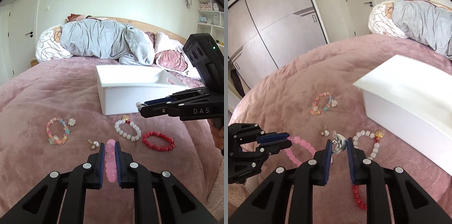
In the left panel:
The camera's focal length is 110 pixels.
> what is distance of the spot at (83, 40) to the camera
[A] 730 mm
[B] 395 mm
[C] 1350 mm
A
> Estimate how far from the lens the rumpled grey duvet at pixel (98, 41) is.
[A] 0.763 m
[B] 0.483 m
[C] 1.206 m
A
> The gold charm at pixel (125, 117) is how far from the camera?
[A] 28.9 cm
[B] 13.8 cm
A
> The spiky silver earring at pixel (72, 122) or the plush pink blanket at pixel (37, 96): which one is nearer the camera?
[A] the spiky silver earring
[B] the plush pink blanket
A
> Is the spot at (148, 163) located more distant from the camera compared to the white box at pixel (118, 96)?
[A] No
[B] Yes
A
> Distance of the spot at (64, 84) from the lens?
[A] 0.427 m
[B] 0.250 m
A
